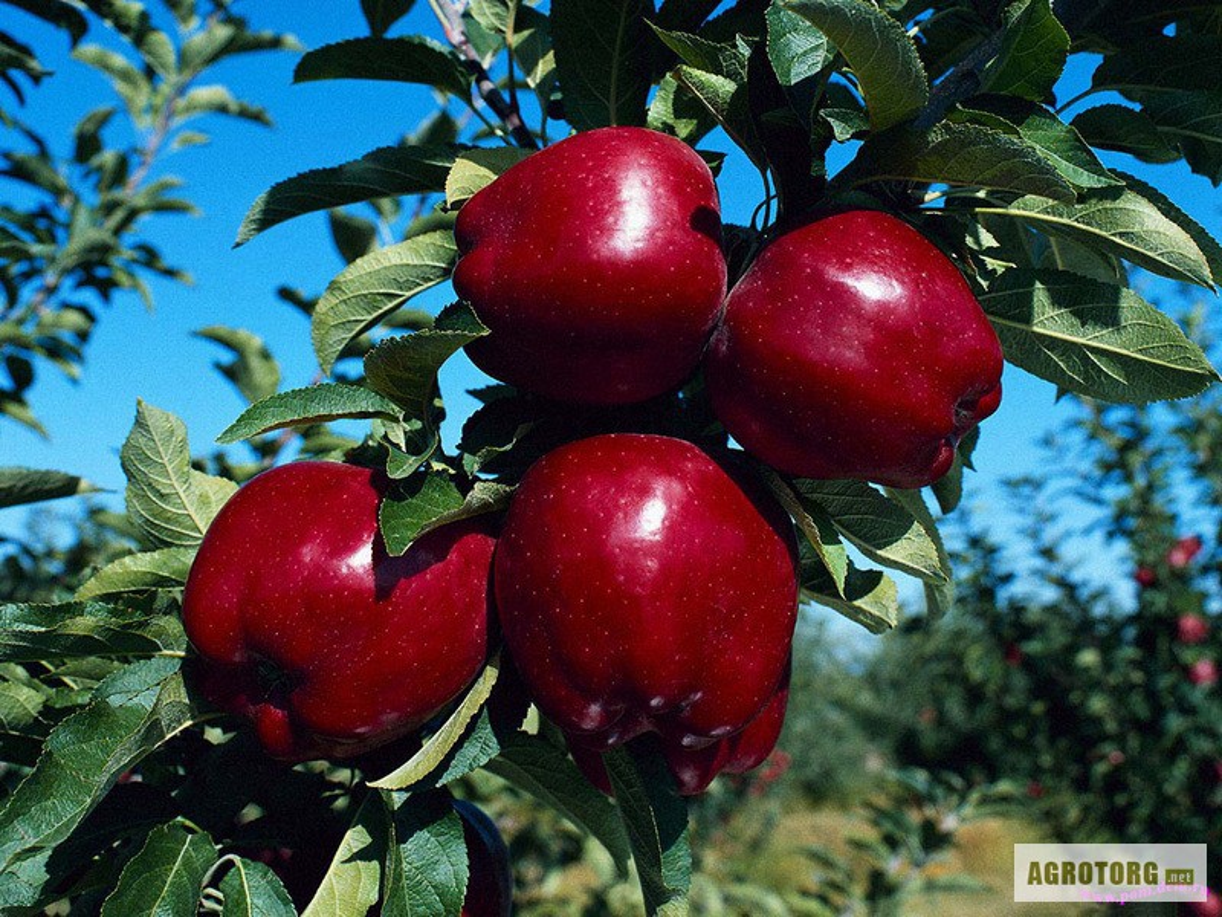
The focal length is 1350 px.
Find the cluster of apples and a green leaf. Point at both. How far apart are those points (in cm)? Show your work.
Cluster of apples: at (605, 512), depth ≈ 34.0 cm
Green leaf: at (1117, 230), depth ≈ 35.9 cm
Offset in the image plane ≈ 15.4 cm
Depth offset = 35.9 − 34.0 = 1.9 cm
Straight-line distance = √(offset in the image plane² + depth offset²) = √(15.4² + 1.9²) = 15.5 cm
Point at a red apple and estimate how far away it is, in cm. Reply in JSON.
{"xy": [646, 590], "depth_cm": 33.7}
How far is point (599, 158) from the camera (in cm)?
35.2
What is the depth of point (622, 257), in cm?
33.8
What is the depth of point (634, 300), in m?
0.338
